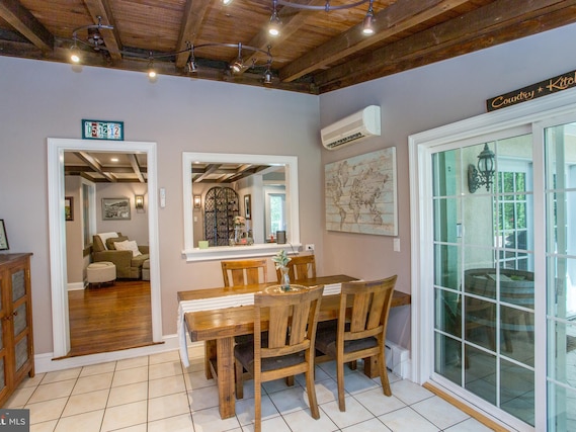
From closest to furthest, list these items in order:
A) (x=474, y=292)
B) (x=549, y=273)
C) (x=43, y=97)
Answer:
(x=549, y=273) < (x=474, y=292) < (x=43, y=97)

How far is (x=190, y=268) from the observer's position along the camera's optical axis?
3.53 meters

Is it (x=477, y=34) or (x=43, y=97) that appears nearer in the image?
(x=477, y=34)

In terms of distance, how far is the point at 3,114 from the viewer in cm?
291

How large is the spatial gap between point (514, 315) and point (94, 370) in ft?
11.4

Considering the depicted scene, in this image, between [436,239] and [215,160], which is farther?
[215,160]

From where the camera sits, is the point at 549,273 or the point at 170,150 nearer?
the point at 549,273

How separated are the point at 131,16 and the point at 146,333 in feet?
10.5

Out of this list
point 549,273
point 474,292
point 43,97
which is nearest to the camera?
point 549,273

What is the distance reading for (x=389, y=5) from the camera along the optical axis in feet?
7.57

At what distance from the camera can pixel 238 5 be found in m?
2.39

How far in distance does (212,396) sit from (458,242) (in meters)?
2.26

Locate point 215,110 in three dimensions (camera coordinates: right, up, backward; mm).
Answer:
(-795, 1148, -3597)

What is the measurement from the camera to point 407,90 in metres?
2.79

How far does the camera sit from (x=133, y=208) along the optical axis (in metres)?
8.66

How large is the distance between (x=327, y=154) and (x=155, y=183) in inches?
76.7

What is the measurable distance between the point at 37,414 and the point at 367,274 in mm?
2895

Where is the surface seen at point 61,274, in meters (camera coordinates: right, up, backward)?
(-2.14, -0.55, -3.09)

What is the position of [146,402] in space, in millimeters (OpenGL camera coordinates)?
(-1088, -1429, -2524)

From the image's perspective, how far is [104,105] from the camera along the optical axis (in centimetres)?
319

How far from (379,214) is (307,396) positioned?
64.9 inches

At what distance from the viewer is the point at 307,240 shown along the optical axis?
13.3 ft

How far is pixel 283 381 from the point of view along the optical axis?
2.81 metres
